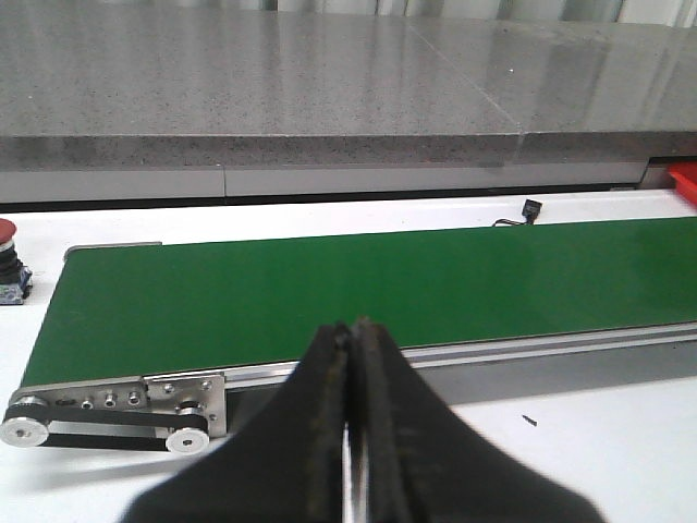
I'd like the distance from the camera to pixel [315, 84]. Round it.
0.78m
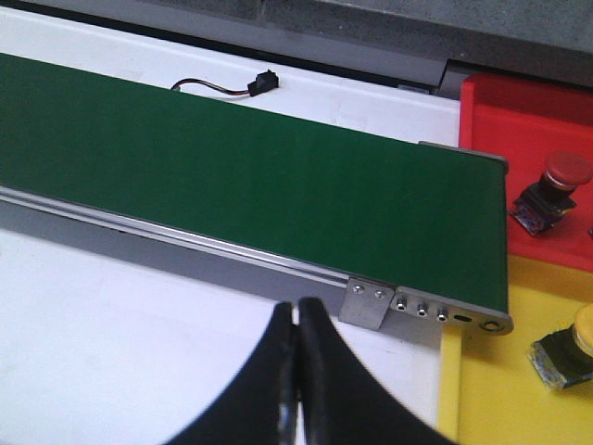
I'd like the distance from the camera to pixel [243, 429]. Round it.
0.06m
